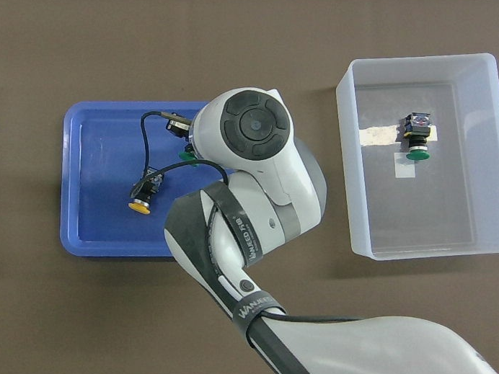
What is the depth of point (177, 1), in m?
0.93
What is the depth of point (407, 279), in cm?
85.7
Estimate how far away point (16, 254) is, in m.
0.86
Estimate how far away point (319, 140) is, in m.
0.89
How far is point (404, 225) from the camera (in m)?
0.87
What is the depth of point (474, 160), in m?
0.88
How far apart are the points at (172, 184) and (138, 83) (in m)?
0.20
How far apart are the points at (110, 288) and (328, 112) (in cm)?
50.1
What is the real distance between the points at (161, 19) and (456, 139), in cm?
58.1
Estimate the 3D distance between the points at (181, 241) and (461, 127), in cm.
64.7
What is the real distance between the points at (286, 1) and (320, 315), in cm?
57.8
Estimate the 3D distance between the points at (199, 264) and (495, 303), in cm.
64.1
